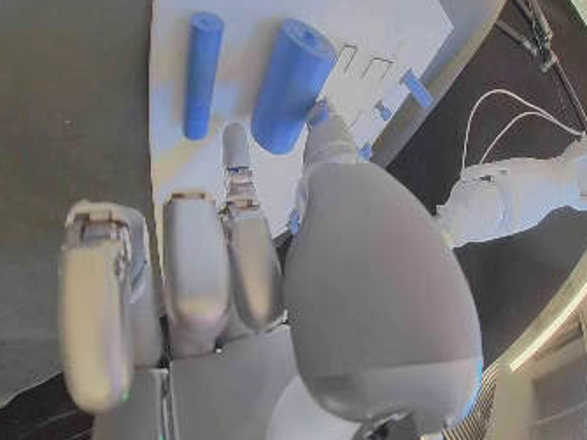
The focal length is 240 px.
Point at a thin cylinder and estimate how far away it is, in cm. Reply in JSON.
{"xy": [202, 74], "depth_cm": 9.1}
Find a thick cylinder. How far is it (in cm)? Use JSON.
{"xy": [293, 85], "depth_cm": 11.5}
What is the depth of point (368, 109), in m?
0.27
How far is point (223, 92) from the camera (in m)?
0.12
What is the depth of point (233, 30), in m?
0.10
